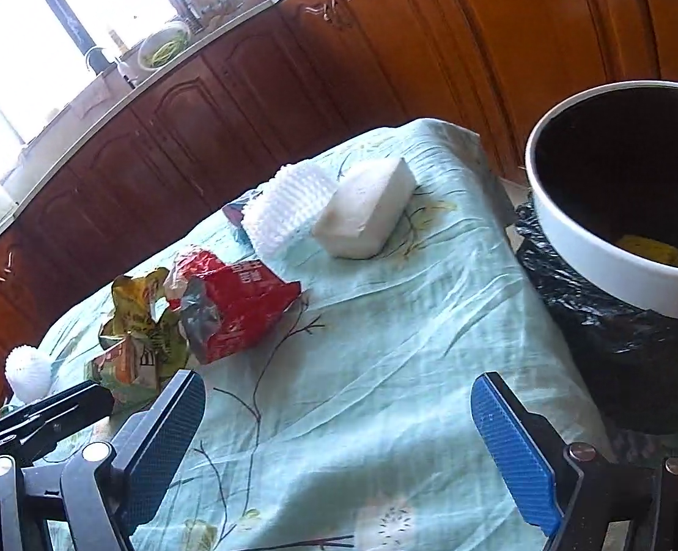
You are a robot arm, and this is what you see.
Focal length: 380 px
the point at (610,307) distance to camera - 144 millimetres
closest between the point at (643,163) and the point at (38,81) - The point at (643,163)
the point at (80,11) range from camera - 1360 millimetres
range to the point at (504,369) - 156 millimetres
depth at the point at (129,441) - 76 millimetres
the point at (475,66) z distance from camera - 691 millimetres
